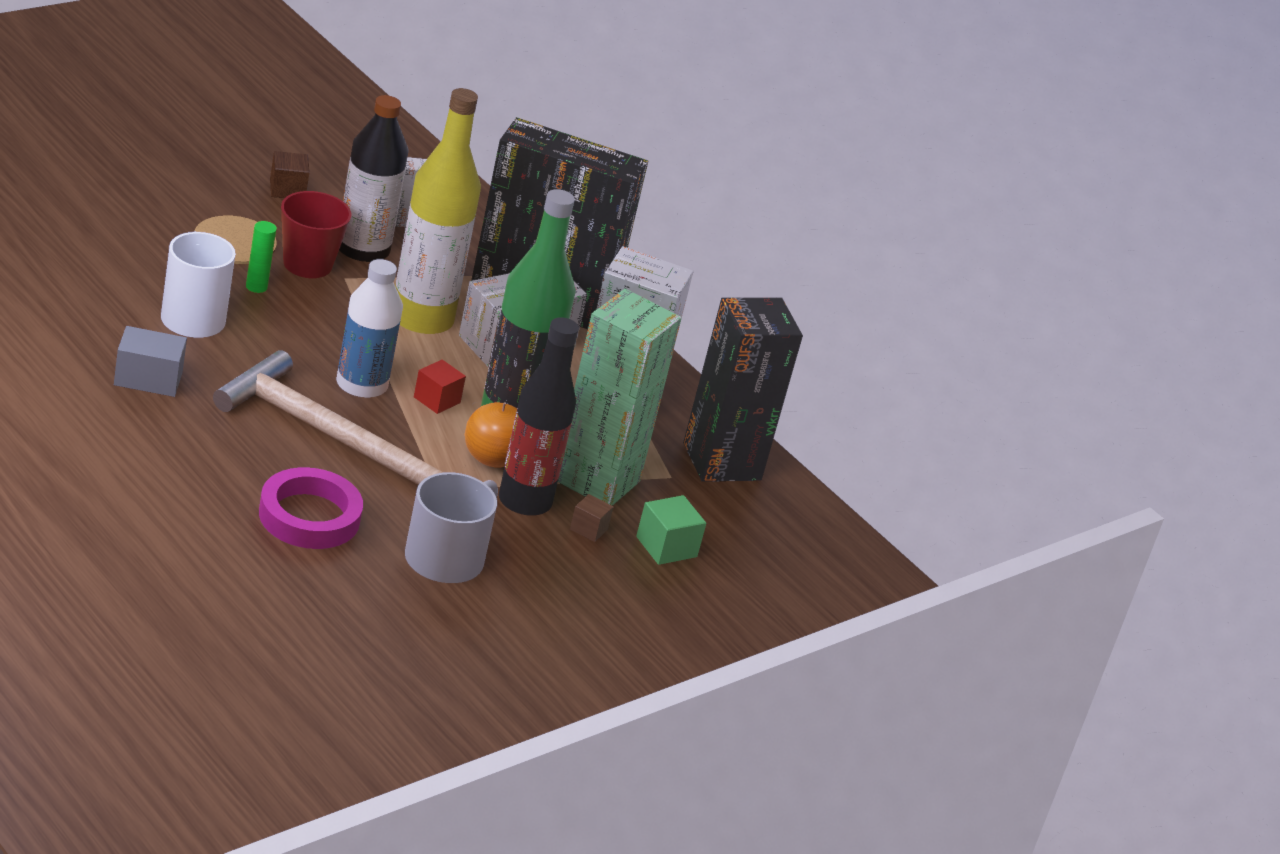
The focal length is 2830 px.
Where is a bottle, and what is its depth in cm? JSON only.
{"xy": [375, 183], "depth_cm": 334.0}
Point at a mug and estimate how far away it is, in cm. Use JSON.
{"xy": [197, 284], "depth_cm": 316.6}
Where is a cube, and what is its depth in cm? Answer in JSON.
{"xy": [439, 386], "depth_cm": 316.5}
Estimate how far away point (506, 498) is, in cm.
306.7
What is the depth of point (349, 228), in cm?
338.4
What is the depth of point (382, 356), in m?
3.155
